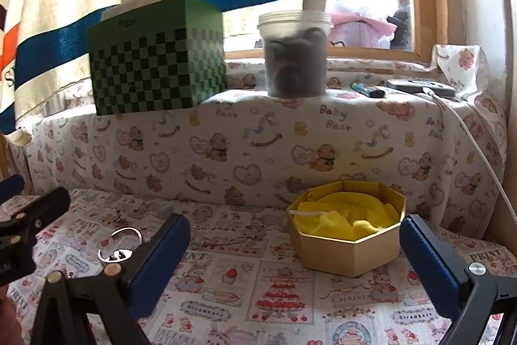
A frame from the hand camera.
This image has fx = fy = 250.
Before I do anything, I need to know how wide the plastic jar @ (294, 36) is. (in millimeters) 74 mm
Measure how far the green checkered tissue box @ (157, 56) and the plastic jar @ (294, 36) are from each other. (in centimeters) 15.9 cm
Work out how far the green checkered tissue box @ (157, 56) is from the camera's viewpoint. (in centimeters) 23.6 cm
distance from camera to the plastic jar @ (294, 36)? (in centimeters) 26.2 cm
